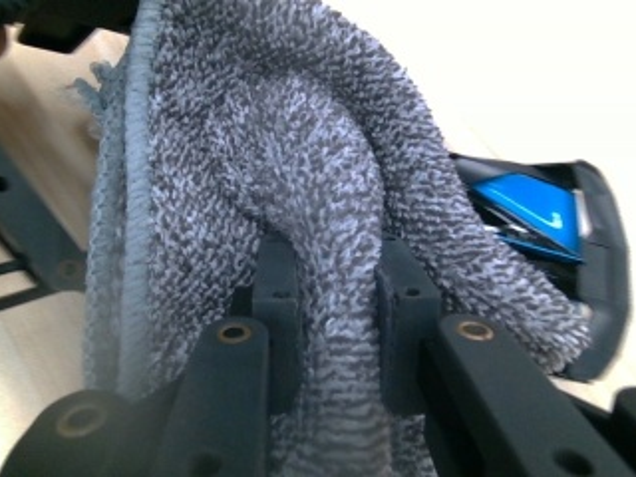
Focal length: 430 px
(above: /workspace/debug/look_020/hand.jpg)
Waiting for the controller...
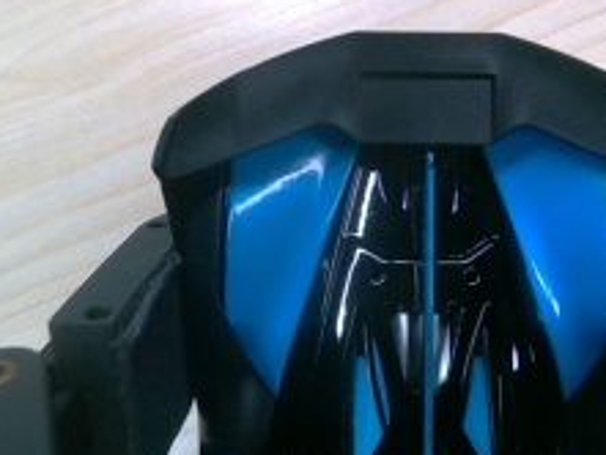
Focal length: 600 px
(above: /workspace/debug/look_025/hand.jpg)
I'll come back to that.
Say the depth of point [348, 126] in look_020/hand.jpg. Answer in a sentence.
The distance between the camera and point [348, 126] in look_020/hand.jpg comes out to 8.9 cm.
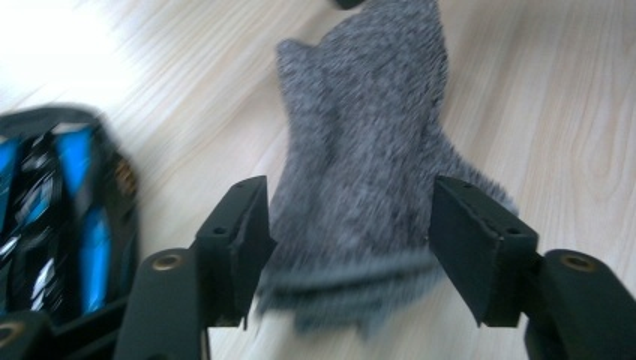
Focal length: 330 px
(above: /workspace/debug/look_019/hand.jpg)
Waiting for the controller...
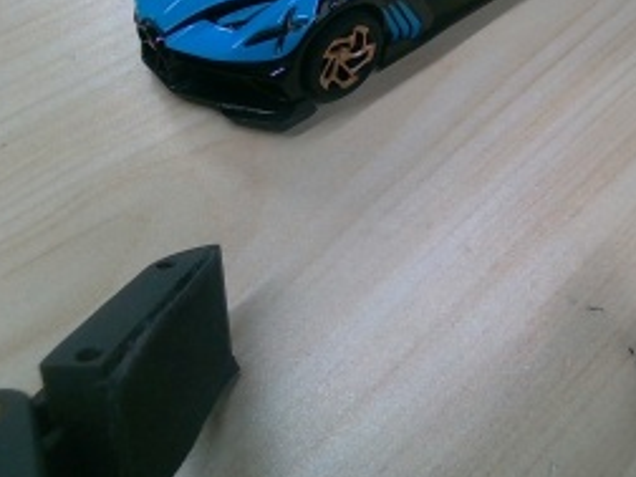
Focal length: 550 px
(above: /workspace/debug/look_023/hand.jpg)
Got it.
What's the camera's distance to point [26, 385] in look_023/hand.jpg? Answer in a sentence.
The camera sees point [26, 385] in look_023/hand.jpg at a depth of 10.8 cm.
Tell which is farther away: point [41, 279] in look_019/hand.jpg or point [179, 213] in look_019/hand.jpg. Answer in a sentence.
Between point [41, 279] in look_019/hand.jpg and point [179, 213] in look_019/hand.jpg, the object deeper in the scene is point [179, 213] in look_019/hand.jpg.
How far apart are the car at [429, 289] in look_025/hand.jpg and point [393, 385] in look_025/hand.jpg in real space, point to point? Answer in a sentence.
The distance separating the car at [429, 289] in look_025/hand.jpg and point [393, 385] in look_025/hand.jpg is roughly 1.3 cm.
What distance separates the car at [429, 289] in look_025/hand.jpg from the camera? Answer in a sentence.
The depth of the car at [429, 289] in look_025/hand.jpg is 7.3 cm.
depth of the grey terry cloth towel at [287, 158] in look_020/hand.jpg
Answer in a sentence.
The grey terry cloth towel at [287, 158] in look_020/hand.jpg is at a depth of 8.6 cm.
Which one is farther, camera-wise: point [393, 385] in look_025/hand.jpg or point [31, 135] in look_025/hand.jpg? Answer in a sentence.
Of point [393, 385] in look_025/hand.jpg and point [31, 135] in look_025/hand.jpg, the more remote from the camera is point [31, 135] in look_025/hand.jpg.
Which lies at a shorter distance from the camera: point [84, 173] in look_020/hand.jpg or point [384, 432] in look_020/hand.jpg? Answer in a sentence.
Comparing how far point [84, 173] in look_020/hand.jpg and point [384, 432] in look_020/hand.jpg are from the camera, the nearer is point [384, 432] in look_020/hand.jpg.
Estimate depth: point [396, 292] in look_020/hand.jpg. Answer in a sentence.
The camera sees point [396, 292] in look_020/hand.jpg at a depth of 7.2 cm.
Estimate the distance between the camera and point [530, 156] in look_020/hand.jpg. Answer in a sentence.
Point [530, 156] in look_020/hand.jpg has a depth from the camera of 18.0 cm.
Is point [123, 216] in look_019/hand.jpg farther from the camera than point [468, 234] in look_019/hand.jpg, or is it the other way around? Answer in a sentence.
Depth comparison of point [123, 216] in look_019/hand.jpg and point [468, 234] in look_019/hand.jpg: the farther is point [123, 216] in look_019/hand.jpg.
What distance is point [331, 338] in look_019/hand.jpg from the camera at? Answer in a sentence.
The photo places point [331, 338] in look_019/hand.jpg at a depth of 13.5 cm.
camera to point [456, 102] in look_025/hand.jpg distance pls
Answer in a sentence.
Relative to the camera, point [456, 102] in look_025/hand.jpg sits at a depth of 6.8 cm.
